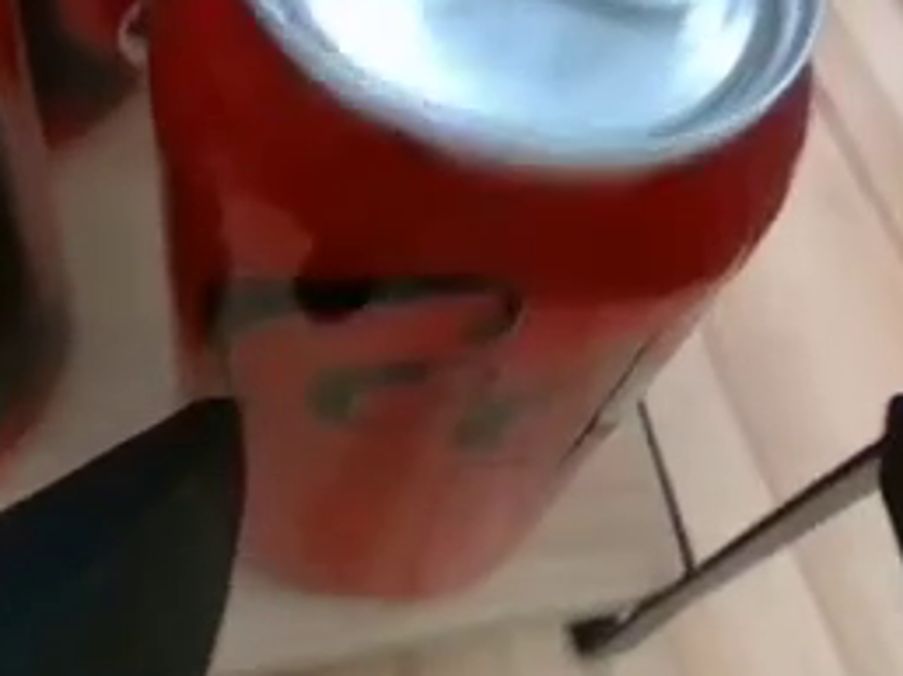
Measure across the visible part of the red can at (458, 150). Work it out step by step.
Real size ≈ 6.1 cm
Edge pixels: (162, 150), (803, 150)
Size in the image = 803 - 162 = 641 px
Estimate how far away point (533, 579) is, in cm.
20.8
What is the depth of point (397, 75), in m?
0.092
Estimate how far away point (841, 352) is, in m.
0.287
